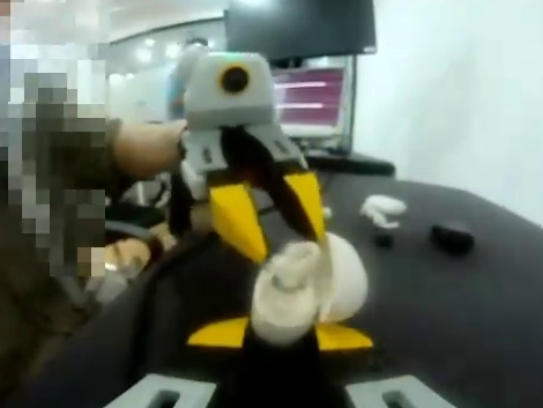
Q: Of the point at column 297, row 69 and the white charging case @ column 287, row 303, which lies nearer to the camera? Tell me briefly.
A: The white charging case @ column 287, row 303 is closest.
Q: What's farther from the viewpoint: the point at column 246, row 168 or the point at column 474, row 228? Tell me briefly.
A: the point at column 474, row 228
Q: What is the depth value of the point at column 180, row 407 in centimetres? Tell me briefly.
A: The depth is 4.5 cm.
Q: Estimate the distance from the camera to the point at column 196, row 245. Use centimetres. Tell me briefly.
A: About 21.8 cm from the camera.
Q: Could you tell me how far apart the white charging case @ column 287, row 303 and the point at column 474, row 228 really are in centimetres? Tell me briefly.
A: Close to 36.0 cm.
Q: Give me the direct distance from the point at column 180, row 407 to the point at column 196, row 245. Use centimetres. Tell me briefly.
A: Roughly 17.9 cm in a straight line.
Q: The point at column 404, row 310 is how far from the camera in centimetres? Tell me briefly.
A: Roughly 13.1 cm from the viewpoint.
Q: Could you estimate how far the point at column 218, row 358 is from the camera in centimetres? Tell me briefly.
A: Estimated at 7.1 cm.
